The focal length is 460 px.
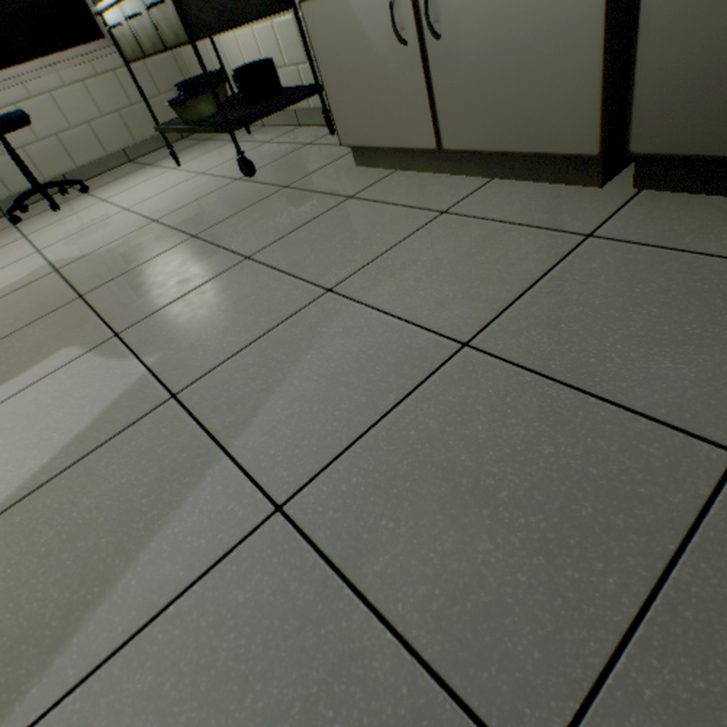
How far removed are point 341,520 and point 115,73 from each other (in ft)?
14.2

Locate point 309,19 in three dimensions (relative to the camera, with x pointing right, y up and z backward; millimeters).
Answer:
(-200, 1311, -1787)

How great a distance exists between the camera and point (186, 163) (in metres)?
3.29

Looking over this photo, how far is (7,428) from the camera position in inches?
49.2

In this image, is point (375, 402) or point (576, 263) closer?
point (375, 402)

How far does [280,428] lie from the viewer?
952 mm

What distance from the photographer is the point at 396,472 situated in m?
0.79

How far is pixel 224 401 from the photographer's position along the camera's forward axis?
1.08m

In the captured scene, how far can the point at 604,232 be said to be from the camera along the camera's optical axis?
3.83ft

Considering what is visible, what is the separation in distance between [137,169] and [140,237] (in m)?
1.78

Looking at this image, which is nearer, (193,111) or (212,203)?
(212,203)

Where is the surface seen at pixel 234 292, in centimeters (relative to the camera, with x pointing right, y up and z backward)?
(-41, 23, -150)

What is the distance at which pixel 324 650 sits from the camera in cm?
61

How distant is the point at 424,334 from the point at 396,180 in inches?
41.9

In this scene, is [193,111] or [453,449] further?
[193,111]

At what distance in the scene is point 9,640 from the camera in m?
0.76

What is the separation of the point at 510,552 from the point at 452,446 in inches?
8.2

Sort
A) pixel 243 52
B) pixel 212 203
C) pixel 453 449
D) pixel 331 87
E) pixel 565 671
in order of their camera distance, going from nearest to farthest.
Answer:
pixel 565 671 → pixel 453 449 → pixel 331 87 → pixel 212 203 → pixel 243 52

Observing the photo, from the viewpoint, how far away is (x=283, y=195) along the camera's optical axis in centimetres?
214

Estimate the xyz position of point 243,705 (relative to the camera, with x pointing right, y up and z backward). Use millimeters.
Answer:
(-149, -428, -585)

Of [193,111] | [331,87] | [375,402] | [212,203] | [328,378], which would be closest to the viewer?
[375,402]

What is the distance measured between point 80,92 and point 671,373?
4412mm

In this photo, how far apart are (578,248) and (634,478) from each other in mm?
682
